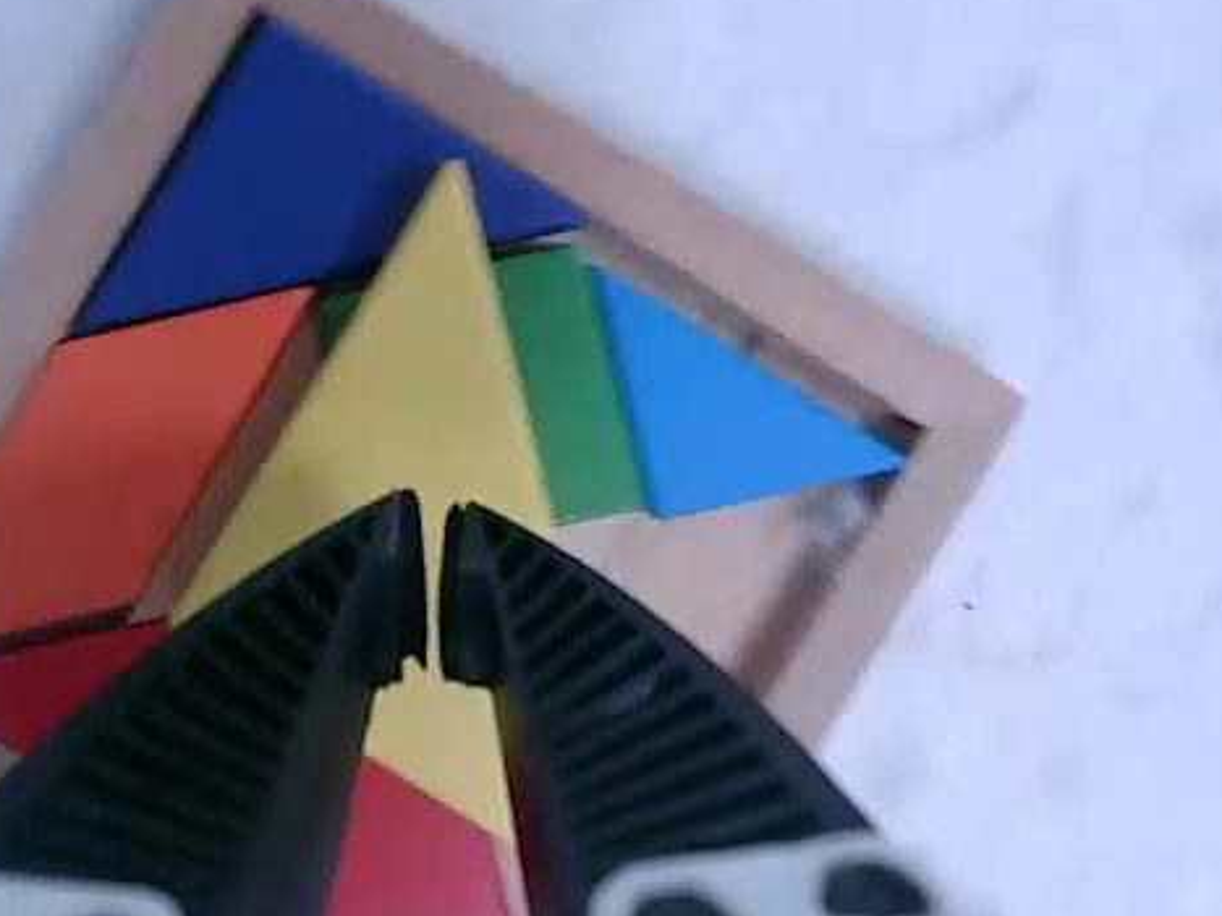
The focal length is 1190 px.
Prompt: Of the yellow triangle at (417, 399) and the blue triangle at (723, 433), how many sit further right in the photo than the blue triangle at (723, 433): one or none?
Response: none

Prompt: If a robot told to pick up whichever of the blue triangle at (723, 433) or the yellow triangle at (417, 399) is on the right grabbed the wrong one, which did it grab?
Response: the yellow triangle

